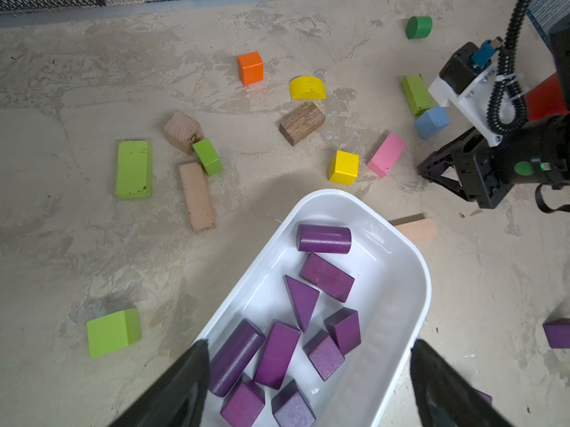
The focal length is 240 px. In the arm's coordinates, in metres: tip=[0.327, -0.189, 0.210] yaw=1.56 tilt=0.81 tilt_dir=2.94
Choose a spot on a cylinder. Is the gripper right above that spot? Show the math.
Cylinder: pixel (323, 237)
Where the gripper would land: (279, 316)
Gap right in the image ~ 0.043 m
Gap up in the image ~ 0.077 m
Image right, in the arm's axes = (cos(yaw), sin(yaw)) = (cos(1.56), sin(1.56)) = (0.011, 1.000)
Image up, in the arm's axes = (-sin(yaw), cos(yaw)) = (-1.000, 0.011)
Move = gap right * image right + gap up * image up = 0.043 * (0.011, 1.000) + 0.077 * (-1.000, 0.011) = (-0.077, 0.044) m
New position = tip + move = (0.327, -0.189) + (-0.077, 0.044) = (0.250, -0.145) m
Distance to move = sqrt((-0.077)**2 + 0.044**2) = 0.089 m
Lined up (within 0.02 m)? 0.089 >= 0.02, so no
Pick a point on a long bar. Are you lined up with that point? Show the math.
Long bar: pixel (234, 356)
Where the gripper would land: (279, 316)
Gap right in the image ~ -0.042 m
Gap up in the image ~ -0.030 m
Image right, in the arm's axes = (cos(yaw), sin(yaw)) = (cos(1.56), sin(1.56)) = (0.011, 1.000)
Image up, in the arm's axes = (-sin(yaw), cos(yaw)) = (-1.000, 0.011)
Move = gap right * image right + gap up * image up = -0.042 * (0.011, 1.000) + (-0.030) * (-1.000, 0.011) = (0.030, -0.042) m
New position = tip + move = (0.327, -0.189) + (0.030, -0.042) = (0.357, -0.231) m
Distance to move = sqrt(0.030**2 + (-0.042)**2) = 0.052 m
Lined up (within 0.02 m)? 0.052 >= 0.02, so no
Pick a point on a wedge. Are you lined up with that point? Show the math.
Wedge: pixel (301, 300)
Where the gripper would land: (279, 316)
Gap right in the image ~ 0.020 m
Gap up in the image ~ 0.015 m
Image right, in the arm's axes = (cos(yaw), sin(yaw)) = (cos(1.56), sin(1.56)) = (0.011, 1.000)
Image up, in the arm's axes = (-sin(yaw), cos(yaw)) = (-1.000, 0.011)
Move = gap right * image right + gap up * image up = 0.020 * (0.011, 1.000) + 0.015 * (-1.000, 0.011) = (-0.015, 0.020) m
New position = tip + move = (0.327, -0.189) + (-0.015, 0.020) = (0.312, -0.169) m
Distance to move = sqrt((-0.015)**2 + 0.020**2) = 0.025 m
Lined up (within 0.02 m)? 0.025 >= 0.02, so no
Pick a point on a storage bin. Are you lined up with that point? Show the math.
Storage bin: pixel (408, 264)
Where the gripper would land: (279, 316)
Gap right in the image ~ 0.133 m
Gap up in the image ~ 0.050 m
Image right, in the arm's axes = (cos(yaw), sin(yaw)) = (cos(1.56), sin(1.56)) = (0.011, 1.000)
Image up, in the arm's axes = (-sin(yaw), cos(yaw)) = (-1.000, 0.011)
Move = gap right * image right + gap up * image up = 0.133 * (0.011, 1.000) + 0.050 * (-1.000, 0.011) = (-0.049, 0.134) m
New position = tip + move = (0.327, -0.189) + (-0.049, 0.134) = (0.278, -0.055) m
Distance to move = sqrt((-0.049)**2 + 0.134**2) = 0.143 m
Lined up (within 0.02 m)? 0.143 >= 0.02, so no
